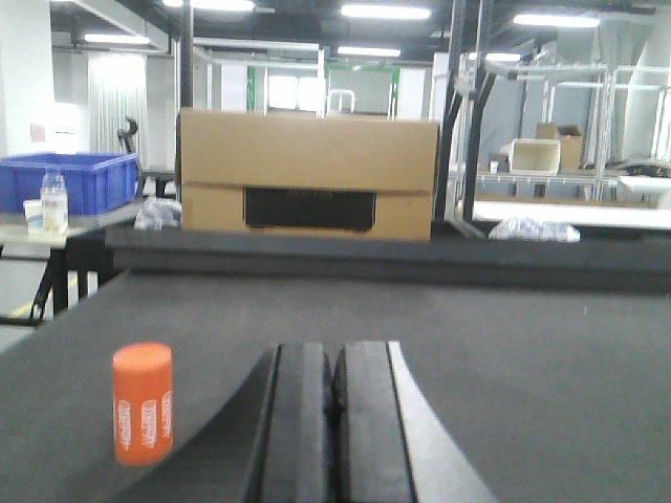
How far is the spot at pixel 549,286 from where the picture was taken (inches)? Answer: Roughly 37.5 inches.
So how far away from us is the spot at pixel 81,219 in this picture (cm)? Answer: The spot at pixel 81,219 sits about 158.0 centimeters away.
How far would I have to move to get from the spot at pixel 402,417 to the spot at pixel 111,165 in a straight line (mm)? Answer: They're about 1807 millimeters apart.
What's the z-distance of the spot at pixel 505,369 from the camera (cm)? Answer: Looks like 61.4 centimeters.
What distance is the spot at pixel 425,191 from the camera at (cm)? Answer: The camera is 96.2 centimeters from the spot at pixel 425,191.
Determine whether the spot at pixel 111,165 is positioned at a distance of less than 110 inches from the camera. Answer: yes
